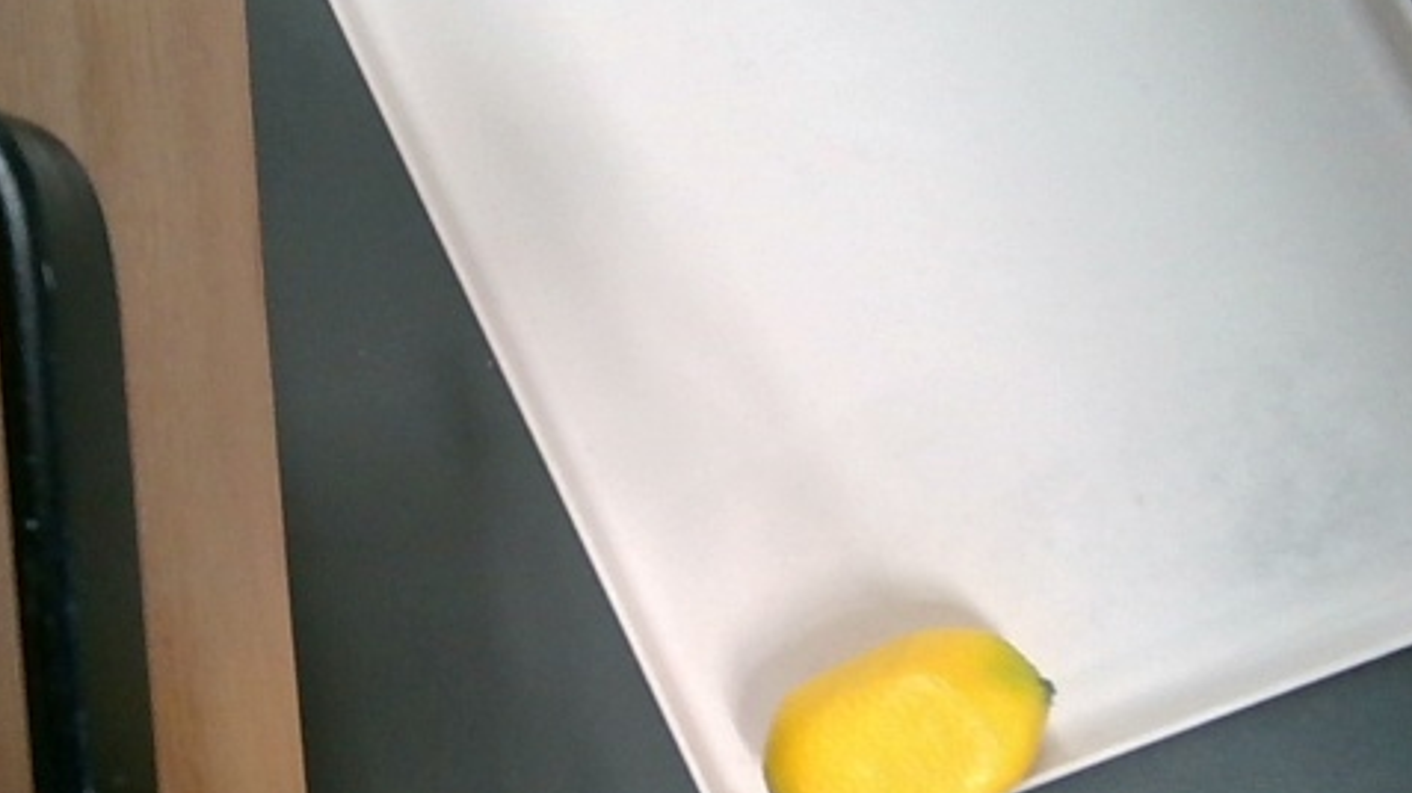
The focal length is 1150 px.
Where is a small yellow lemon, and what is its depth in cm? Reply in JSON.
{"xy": [904, 735], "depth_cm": 31.5}
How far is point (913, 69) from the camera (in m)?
0.344
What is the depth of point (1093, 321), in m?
0.335
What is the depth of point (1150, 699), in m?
0.337
